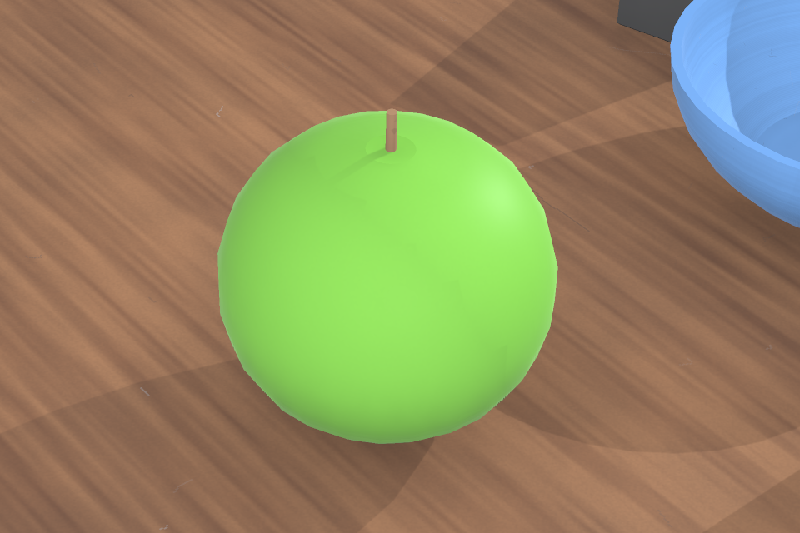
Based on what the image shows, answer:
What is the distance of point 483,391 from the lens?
1.606ft

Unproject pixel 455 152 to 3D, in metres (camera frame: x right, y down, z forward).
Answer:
(0.013, -0.026, 0.490)

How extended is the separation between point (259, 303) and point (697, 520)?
0.115 metres

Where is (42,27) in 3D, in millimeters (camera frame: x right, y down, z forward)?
(-110, -74, 662)

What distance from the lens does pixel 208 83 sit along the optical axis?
640 millimetres

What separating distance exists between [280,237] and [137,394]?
2.92 inches

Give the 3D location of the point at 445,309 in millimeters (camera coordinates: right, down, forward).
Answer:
(10, 9, 473)

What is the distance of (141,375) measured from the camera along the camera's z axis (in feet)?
1.760

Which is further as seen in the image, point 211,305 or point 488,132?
point 488,132

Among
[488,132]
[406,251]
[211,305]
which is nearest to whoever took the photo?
[406,251]

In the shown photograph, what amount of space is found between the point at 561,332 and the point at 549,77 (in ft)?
0.391

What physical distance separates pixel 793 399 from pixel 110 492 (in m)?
0.170

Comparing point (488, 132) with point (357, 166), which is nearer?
point (357, 166)

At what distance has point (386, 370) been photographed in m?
0.476

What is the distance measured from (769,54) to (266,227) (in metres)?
0.209

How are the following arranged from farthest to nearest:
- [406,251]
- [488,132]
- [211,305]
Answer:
[488,132], [211,305], [406,251]

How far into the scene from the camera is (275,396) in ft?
1.631

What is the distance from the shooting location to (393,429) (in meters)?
0.490

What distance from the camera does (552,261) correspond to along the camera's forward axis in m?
0.501

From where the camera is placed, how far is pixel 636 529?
49.9 centimetres

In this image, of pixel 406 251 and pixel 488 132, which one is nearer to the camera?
pixel 406 251

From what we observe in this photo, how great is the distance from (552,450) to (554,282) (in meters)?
0.044

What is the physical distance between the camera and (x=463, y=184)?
48.3 centimetres
